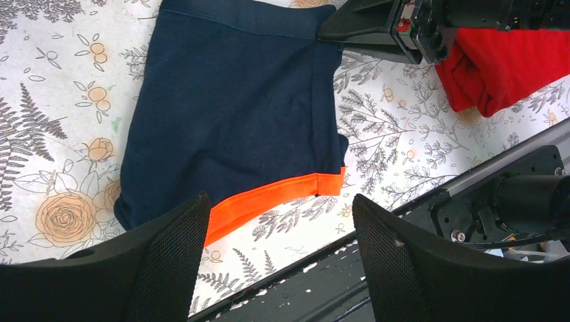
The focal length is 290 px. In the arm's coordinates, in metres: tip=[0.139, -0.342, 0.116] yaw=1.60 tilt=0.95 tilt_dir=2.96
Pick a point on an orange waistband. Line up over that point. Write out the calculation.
Orange waistband: at (246, 204)
Going straight down, the gripper lands at: (250, 191)
Offset right in the image ~ -0.003 m
Offset up in the image ~ -0.011 m
Image right, in the arm's axes = (cos(yaw), sin(yaw)) = (cos(1.60), sin(1.60)) = (-0.029, 1.000)
Image up, in the arm's axes = (-sin(yaw), cos(yaw)) = (-1.000, -0.029)
Move = offset right * image right + offset up * image up = -0.003 * (-0.029, 1.000) + (-0.011) * (-1.000, -0.029) = (0.011, -0.003) m
Target = tip + move = (0.139, -0.342) + (0.011, -0.003) = (0.150, -0.345) m
Length of the move = sqrt(0.011**2 + (-0.003)**2) = 0.011 m
Lined up already (within 0.02 m)? 0.011 < 0.02, so yes
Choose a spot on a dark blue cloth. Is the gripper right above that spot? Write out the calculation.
Dark blue cloth: at (232, 132)
Going straight down, the gripper lands at: (250, 191)
Offset right in the image ~ -0.016 m
Offset up in the image ~ 0.048 m
Image right, in the arm's axes = (cos(yaw), sin(yaw)) = (cos(1.60), sin(1.60)) = (-0.029, 1.000)
Image up, in the arm's axes = (-sin(yaw), cos(yaw)) = (-1.000, -0.029)
Move = offset right * image right + offset up * image up = -0.016 * (-0.029, 1.000) + 0.048 * (-1.000, -0.029) = (-0.048, -0.017) m
Target = tip + move = (0.139, -0.342) + (-0.048, -0.017) = (0.091, -0.359) m
Length of the move = sqrt((-0.048)**2 + (-0.017)**2) = 0.051 m
Lined up (within 0.02 m)? 0.051 >= 0.02, so no
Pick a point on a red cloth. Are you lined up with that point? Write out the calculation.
Red cloth: at (501, 65)
Going straight down, the gripper lands at: (250, 191)
Offset right in the image ~ 0.252 m
Offset up in the image ~ 0.127 m
Image right, in the arm's axes = (cos(yaw), sin(yaw)) = (cos(1.60), sin(1.60)) = (-0.029, 1.000)
Image up, in the arm's axes = (-sin(yaw), cos(yaw)) = (-1.000, -0.029)
Move = offset right * image right + offset up * image up = 0.252 * (-0.029, 1.000) + 0.127 * (-1.000, -0.029) = (-0.134, 0.248) m
Target = tip + move = (0.139, -0.342) + (-0.134, 0.248) = (0.005, -0.094) m
Length of the move = sqrt((-0.134)**2 + 0.248**2) = 0.282 m
Lined up (within 0.02 m)? 0.282 >= 0.02, so no
